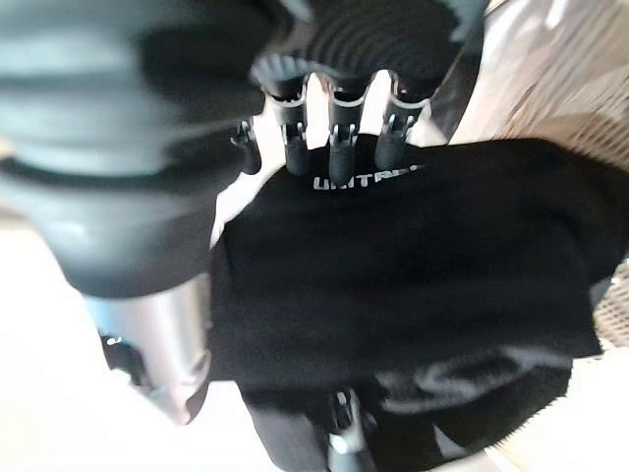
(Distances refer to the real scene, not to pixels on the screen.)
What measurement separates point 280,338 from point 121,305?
0.070m

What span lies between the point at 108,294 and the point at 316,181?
0.132 meters

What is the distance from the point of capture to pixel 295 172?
0.533 feet

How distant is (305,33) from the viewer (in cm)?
6.7

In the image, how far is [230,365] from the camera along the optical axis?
127 millimetres

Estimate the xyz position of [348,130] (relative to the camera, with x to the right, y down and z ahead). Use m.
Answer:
(0.022, -0.054, 0.140)

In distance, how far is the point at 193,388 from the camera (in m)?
0.090

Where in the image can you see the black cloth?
(413, 266)

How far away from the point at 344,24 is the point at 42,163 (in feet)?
0.207

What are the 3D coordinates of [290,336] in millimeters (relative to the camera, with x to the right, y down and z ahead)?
(-4, 35, 127)

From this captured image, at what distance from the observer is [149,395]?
0.087 m

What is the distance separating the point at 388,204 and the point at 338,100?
0.201 ft

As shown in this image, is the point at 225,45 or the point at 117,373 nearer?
the point at 225,45

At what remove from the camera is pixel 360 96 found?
124 mm

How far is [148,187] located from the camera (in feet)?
0.178

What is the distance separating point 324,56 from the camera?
0.074 m

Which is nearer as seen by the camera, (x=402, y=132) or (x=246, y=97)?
(x=246, y=97)

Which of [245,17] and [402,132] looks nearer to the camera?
[245,17]
